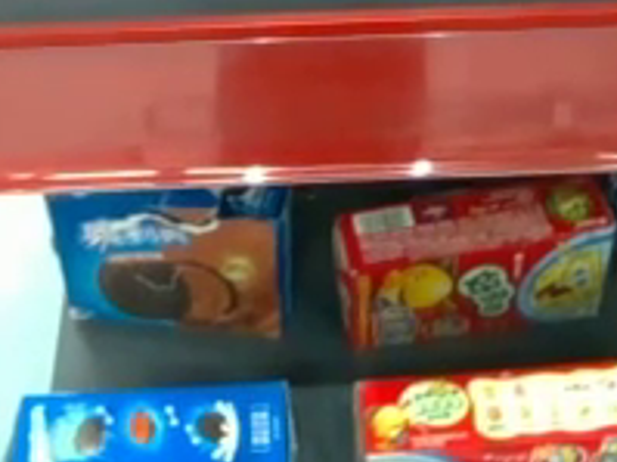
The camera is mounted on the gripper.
1. What's the range from the camera to pixel (320,426)?
0.560m.
2. Pixel (268,243) to pixel (441,203), how far?
0.095m.
3. what depth is pixel (404,410) at
0.497m.
4. Pixel (441,203) — depth?
0.541m.
5. Camera distance of pixel (500,327)?
0.591m.
6. Pixel (268,243): more than 0.23m from the lens or not? Yes or no?
Yes.
7. Depth estimate for pixel (506,265), please.
0.550m.
8. Please tell me the depth of pixel (54,423) as seen from the camera.
0.489m.
